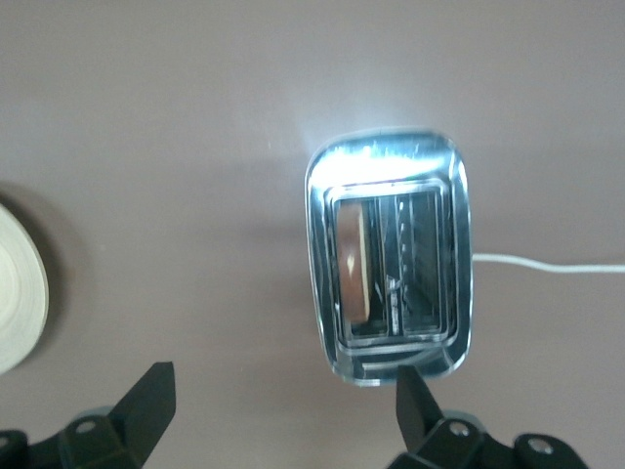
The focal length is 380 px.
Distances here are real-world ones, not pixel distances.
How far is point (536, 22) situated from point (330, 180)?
0.381 m

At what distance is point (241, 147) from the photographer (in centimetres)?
52.8

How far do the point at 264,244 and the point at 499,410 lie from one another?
44.5 cm

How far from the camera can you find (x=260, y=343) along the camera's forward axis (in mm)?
576

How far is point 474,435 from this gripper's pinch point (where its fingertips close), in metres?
0.083

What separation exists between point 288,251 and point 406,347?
23.5cm

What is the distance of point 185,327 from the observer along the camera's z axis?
576 mm

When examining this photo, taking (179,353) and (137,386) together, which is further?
(179,353)

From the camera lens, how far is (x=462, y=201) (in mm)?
351

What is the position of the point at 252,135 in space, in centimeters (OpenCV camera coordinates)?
(-8.7, -14.0, 52.5)

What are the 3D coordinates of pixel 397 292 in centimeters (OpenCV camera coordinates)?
(8.1, 5.5, 37.0)

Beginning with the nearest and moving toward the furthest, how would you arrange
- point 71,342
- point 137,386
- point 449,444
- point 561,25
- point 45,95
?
point 449,444 < point 137,386 < point 561,25 < point 45,95 < point 71,342

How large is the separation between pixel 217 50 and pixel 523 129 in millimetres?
431

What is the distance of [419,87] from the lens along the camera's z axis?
50.7 cm

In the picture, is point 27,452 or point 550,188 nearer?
point 27,452

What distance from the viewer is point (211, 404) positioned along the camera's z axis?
23.44 inches

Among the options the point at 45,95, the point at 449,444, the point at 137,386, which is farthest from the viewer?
the point at 45,95

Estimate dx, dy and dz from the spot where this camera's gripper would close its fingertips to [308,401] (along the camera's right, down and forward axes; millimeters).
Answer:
(0, 199, 426)

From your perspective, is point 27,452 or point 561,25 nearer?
point 27,452

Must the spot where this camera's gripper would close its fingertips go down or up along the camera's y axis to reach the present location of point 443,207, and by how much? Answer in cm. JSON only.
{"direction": "up", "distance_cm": 8.6}

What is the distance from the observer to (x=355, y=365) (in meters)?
0.380

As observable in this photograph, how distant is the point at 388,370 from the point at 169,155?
40.5 cm

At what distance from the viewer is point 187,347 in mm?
581

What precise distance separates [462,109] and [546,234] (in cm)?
21.3

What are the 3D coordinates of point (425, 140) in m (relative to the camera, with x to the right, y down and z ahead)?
(0.101, -0.087, 0.344)

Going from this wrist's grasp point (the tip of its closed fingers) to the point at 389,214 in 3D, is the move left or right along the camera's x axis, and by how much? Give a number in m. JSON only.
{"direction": "right", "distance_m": 0.081}

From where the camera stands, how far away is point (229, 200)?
1.775ft
